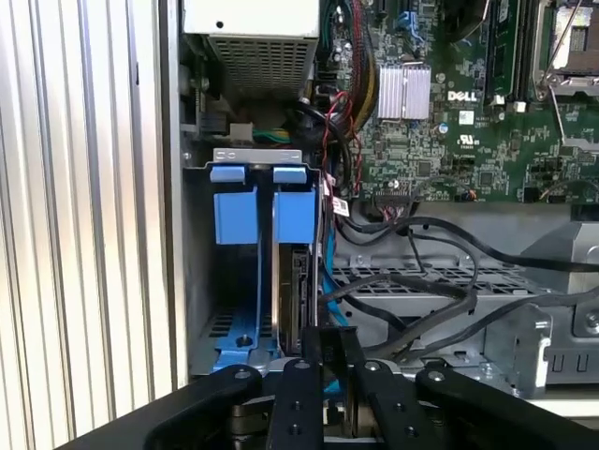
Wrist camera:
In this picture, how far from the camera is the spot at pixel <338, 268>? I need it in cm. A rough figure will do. 34 cm
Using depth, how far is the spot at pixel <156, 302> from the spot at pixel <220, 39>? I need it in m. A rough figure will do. 0.26 m
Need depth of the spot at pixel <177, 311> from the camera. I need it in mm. 182 mm
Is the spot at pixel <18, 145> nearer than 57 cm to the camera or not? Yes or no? Yes
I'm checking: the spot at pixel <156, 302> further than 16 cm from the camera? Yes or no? Yes
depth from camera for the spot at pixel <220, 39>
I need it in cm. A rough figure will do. 17 cm
